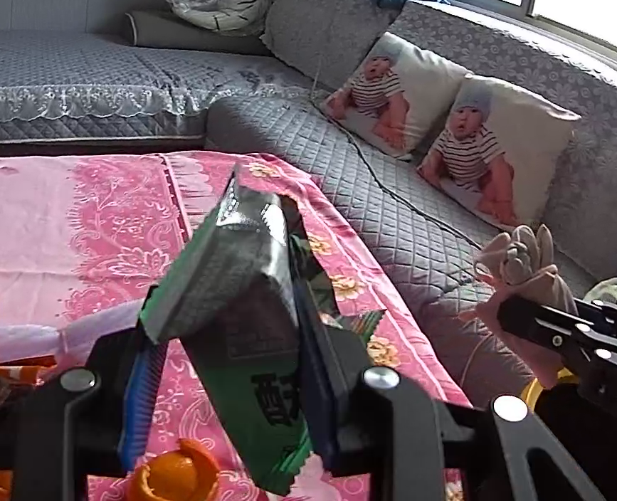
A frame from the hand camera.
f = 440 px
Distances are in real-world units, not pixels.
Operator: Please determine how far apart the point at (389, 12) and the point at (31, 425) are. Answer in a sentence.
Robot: It's about 187.2 cm.
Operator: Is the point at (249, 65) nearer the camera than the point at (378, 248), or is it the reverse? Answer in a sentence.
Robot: The point at (378, 248) is closer to the camera.
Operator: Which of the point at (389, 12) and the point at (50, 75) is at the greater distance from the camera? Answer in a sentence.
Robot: That's the point at (389, 12).
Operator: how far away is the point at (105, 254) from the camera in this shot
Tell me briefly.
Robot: About 42.3 cm from the camera.
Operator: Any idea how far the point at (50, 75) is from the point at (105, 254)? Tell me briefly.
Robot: Looks like 110.3 cm.
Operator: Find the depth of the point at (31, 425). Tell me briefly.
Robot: Roughly 6.0 cm from the viewpoint.
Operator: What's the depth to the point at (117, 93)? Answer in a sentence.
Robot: Its depth is about 121.2 cm.
